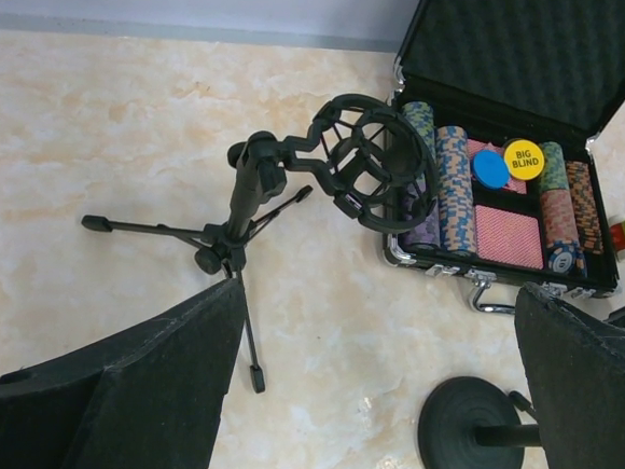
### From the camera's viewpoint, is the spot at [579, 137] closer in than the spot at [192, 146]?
no

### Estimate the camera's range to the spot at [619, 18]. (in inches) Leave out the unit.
19.5

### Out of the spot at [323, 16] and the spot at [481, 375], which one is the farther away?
spot at [323, 16]

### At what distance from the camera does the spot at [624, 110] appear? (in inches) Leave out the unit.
27.9

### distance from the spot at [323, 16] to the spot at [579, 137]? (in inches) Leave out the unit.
14.4

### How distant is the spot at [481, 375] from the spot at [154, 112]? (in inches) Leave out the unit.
16.2

